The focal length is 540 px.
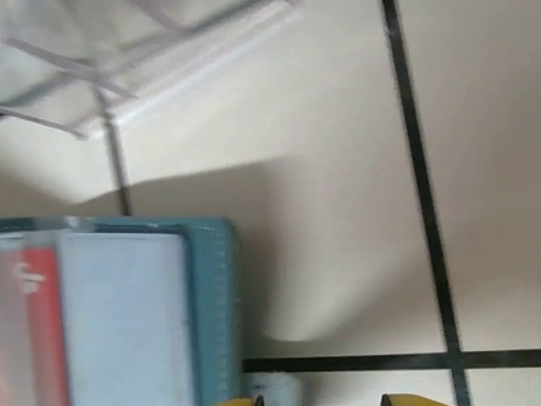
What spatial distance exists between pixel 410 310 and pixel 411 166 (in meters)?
0.034

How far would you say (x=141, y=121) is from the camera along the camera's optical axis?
0.563ft

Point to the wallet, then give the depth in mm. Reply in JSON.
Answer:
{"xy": [133, 329], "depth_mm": 152}

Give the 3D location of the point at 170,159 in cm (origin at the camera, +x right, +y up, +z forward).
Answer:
(-3.0, 1.3, 16.6)

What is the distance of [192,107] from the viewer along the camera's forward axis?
15.9 cm

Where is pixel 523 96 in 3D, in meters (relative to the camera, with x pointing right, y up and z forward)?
(0.052, 0.022, 0.108)

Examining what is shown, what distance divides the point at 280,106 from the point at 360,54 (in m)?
0.026

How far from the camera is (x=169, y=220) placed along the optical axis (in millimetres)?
144

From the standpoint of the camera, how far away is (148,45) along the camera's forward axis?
6.60 inches

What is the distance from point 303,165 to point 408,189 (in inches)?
1.15

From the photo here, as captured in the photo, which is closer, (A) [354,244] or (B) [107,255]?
(A) [354,244]

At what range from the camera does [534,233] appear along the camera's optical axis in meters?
0.109

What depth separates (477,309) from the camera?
0.116 meters

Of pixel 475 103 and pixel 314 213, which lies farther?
pixel 314 213

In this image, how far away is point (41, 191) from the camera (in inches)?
8.02

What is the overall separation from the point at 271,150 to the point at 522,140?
2.48 inches

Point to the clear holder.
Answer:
(106,0)

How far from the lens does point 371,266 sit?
131mm

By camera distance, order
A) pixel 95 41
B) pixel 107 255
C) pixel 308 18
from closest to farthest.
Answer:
1. pixel 308 18
2. pixel 107 255
3. pixel 95 41
